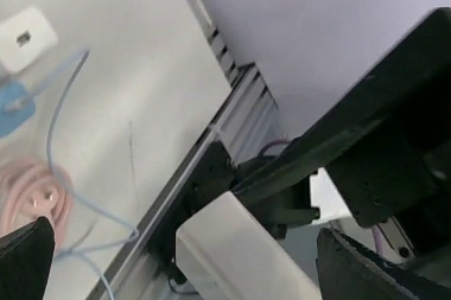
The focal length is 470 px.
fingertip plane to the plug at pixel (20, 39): 191 mm
